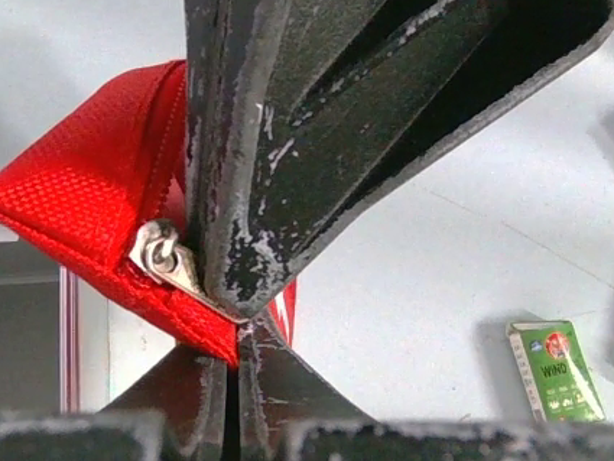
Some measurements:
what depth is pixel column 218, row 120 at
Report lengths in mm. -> Around 91 mm.
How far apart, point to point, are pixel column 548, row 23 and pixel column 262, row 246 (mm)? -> Around 59 mm.
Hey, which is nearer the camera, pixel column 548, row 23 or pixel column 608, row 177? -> Pixel column 548, row 23.
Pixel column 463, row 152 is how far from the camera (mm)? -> Around 416 mm.
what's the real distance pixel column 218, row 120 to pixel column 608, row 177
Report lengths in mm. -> Around 398 mm.
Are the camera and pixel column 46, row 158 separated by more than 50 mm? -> Yes.
